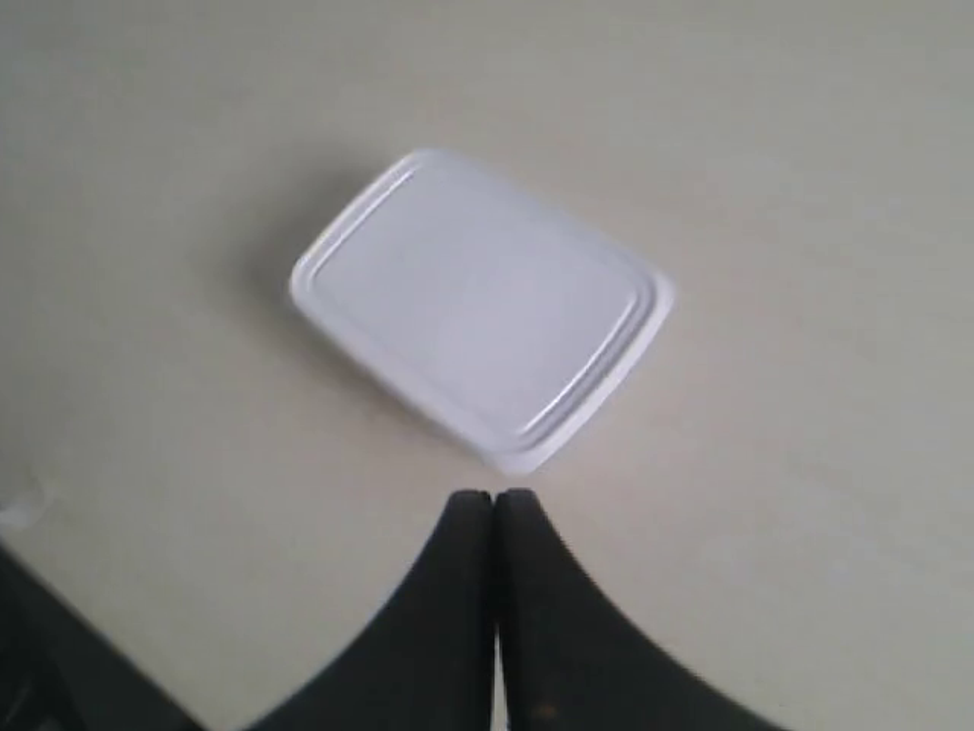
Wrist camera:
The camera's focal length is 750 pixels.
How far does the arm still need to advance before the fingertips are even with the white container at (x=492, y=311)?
28.5 centimeters or so.
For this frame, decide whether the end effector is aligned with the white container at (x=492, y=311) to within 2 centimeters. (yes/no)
No.
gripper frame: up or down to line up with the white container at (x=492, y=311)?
It's down in the gripper's frame.
